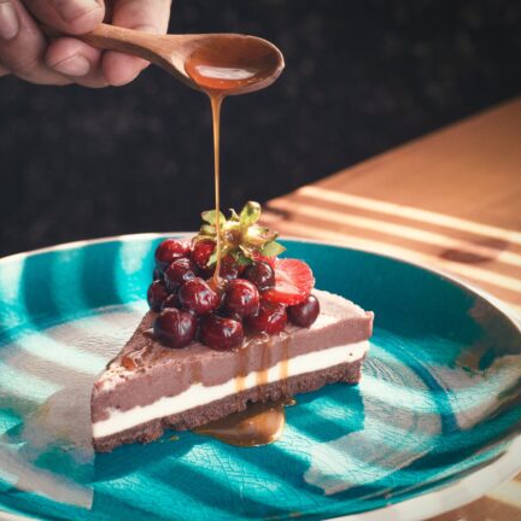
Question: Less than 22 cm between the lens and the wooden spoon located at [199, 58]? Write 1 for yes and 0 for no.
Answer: 0

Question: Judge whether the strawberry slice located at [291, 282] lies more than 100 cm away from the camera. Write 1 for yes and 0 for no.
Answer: 0

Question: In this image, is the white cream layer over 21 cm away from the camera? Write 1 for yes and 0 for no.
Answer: 1

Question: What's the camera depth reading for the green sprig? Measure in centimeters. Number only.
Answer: 47.9

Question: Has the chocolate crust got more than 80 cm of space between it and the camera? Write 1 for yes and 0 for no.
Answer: 0

